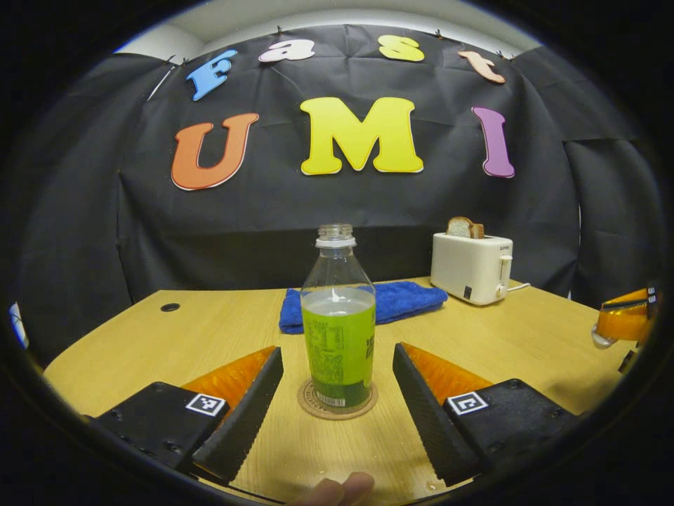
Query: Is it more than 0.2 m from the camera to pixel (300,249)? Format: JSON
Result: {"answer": true}
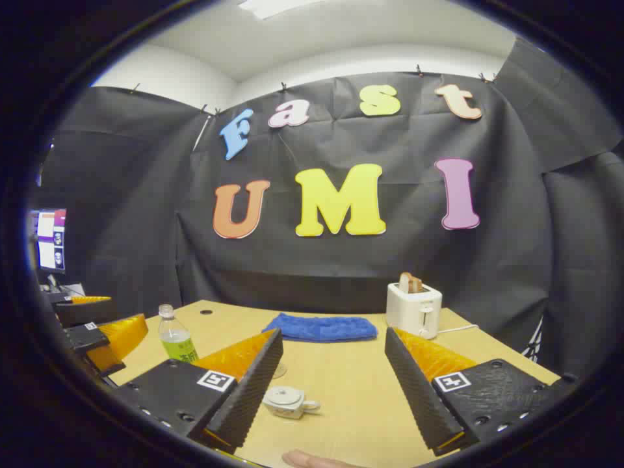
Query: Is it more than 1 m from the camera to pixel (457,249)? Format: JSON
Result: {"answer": false}
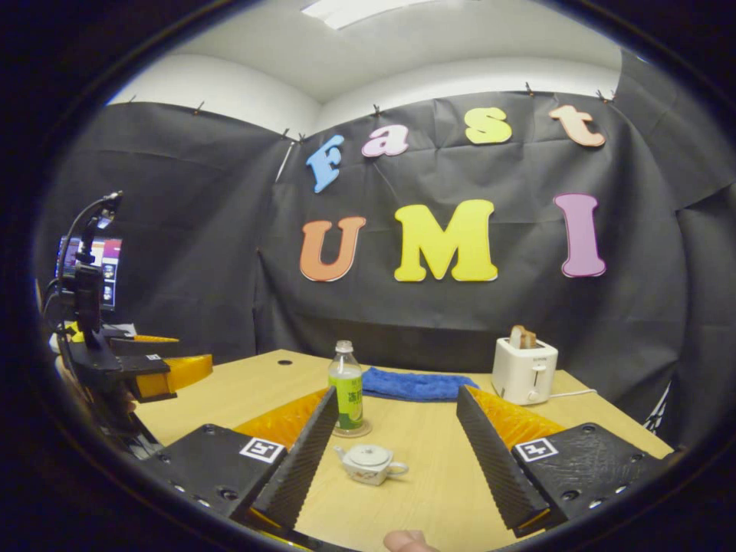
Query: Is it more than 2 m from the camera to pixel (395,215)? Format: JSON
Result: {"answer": false}
